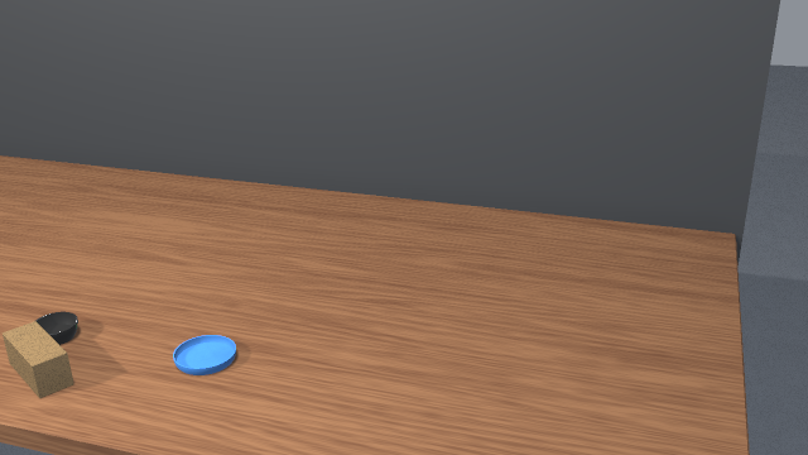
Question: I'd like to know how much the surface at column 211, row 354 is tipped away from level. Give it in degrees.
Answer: About 0°.

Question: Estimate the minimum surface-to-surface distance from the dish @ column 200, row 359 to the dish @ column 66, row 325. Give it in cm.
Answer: About 14.1 cm.

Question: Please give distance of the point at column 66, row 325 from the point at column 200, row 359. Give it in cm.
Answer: About 20.3 cm.

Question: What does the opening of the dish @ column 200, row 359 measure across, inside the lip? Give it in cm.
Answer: About 7.0 cm.

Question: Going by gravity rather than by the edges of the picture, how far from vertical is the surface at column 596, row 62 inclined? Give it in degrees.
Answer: About 0°.

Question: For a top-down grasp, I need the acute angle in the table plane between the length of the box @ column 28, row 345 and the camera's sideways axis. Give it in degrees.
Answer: About 48°.

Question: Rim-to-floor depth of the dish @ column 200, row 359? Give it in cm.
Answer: About 0.8 cm.

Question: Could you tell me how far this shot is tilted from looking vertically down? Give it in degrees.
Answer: About 65°.

